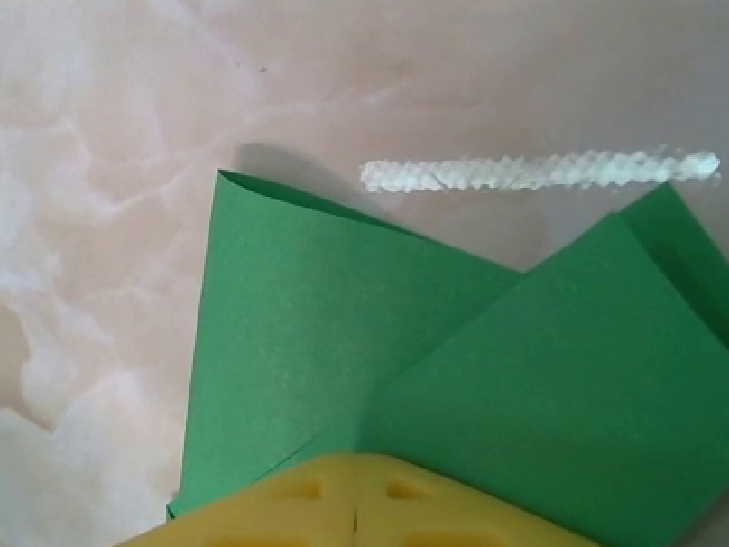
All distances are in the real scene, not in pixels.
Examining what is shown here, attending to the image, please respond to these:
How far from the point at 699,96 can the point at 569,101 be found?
1.2 cm

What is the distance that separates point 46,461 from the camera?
142 mm

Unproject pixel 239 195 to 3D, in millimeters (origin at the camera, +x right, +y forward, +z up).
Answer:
(-17, 95, 11)

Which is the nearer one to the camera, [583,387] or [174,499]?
[583,387]

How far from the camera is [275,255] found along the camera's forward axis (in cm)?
9.4

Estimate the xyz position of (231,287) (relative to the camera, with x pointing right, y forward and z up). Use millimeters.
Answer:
(-19, 100, -2)

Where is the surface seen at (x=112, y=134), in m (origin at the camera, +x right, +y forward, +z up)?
(-0.040, 0.111, 0.022)

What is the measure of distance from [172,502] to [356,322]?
0.054m

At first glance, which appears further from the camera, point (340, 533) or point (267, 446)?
point (267, 446)

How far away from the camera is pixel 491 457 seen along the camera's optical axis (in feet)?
0.264

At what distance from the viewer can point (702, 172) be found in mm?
65

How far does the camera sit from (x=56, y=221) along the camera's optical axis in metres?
0.124

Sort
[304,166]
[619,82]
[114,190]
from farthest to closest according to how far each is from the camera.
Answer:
[114,190] → [304,166] → [619,82]

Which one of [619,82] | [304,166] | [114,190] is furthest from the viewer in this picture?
[114,190]

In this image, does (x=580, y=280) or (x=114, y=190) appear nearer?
(x=580, y=280)

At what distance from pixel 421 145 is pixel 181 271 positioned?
0.046m

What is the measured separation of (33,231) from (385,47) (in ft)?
0.268

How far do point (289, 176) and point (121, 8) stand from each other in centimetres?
4.0

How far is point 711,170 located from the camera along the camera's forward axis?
0.064 metres

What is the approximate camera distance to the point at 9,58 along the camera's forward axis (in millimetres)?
122

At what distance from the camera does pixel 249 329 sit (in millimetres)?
100

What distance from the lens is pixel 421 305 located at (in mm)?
83

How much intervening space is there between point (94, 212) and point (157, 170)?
18 mm
